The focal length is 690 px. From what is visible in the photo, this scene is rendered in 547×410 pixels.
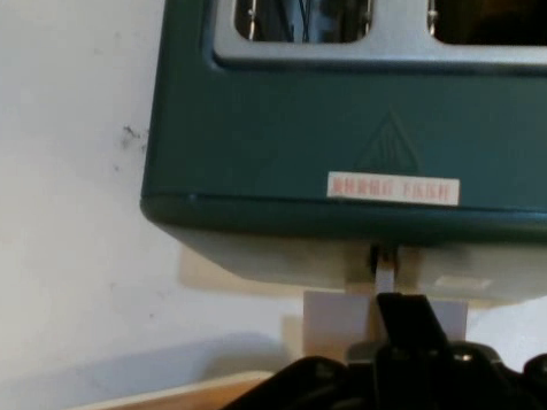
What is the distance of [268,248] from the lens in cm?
19.7

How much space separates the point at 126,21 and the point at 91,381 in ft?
0.591

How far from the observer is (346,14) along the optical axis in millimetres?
329

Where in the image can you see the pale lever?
(336, 323)

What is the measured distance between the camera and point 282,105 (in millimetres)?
172

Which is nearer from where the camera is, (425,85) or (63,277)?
(425,85)

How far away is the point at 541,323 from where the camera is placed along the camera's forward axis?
300 millimetres

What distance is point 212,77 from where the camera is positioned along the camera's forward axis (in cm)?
17.6

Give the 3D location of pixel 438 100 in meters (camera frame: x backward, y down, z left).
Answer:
(-0.166, -0.025, -0.039)

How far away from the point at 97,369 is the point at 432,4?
232mm

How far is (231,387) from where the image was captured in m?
0.296

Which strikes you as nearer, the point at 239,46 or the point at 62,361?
the point at 239,46

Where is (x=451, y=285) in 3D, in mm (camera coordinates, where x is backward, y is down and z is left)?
(-239, 28, -61)

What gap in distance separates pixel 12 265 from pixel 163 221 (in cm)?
19.5

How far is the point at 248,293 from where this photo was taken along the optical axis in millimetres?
322

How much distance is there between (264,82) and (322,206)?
0.035 metres

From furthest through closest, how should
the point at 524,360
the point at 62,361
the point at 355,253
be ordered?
the point at 62,361, the point at 524,360, the point at 355,253

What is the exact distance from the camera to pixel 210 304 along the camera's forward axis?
12.73 inches
